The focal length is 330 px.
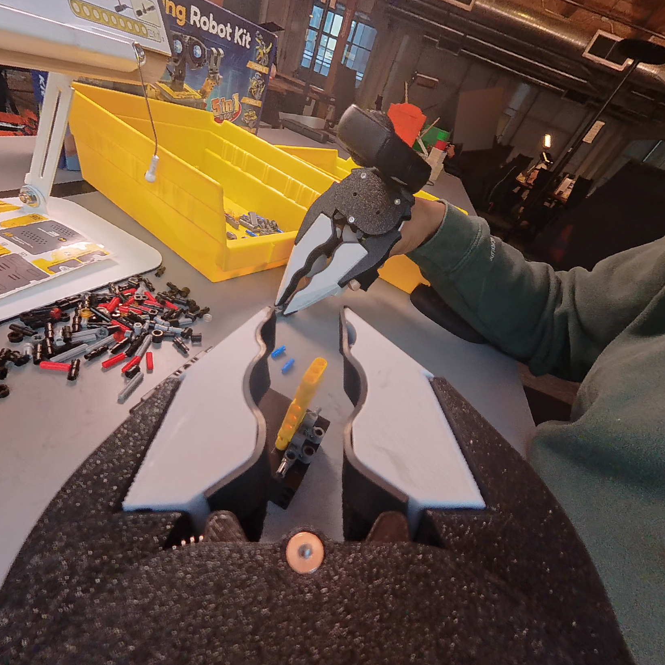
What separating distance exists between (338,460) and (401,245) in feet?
0.792

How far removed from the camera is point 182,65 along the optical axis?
45.4cm

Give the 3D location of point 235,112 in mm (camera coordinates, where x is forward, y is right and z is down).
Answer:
(556, -166, -366)

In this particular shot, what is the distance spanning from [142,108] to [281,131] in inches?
21.07

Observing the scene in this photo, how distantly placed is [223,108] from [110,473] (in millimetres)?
627

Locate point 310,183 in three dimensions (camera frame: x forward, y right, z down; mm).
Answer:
(460, -33, -204)

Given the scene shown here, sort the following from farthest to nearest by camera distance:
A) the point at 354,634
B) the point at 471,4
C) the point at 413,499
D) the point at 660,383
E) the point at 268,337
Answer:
the point at 471,4
the point at 660,383
the point at 268,337
the point at 413,499
the point at 354,634

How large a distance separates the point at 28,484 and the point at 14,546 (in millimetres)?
29

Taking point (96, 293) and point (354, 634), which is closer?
point (354, 634)

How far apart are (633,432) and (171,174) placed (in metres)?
0.420

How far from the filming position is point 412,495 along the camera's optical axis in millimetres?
64

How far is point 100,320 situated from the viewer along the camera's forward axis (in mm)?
242

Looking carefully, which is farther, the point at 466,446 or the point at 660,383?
the point at 660,383

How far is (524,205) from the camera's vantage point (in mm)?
4430

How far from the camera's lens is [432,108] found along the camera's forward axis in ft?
14.723

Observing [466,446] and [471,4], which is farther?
[471,4]

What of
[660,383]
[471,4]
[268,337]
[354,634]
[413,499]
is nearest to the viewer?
[354,634]

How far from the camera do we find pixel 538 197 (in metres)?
4.313

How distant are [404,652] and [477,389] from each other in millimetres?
349

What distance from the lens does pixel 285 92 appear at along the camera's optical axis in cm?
363.4

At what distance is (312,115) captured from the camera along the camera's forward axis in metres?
4.551

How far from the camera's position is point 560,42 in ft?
16.393

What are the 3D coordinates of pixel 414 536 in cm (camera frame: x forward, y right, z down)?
(6.5, 1.6, 4.2)
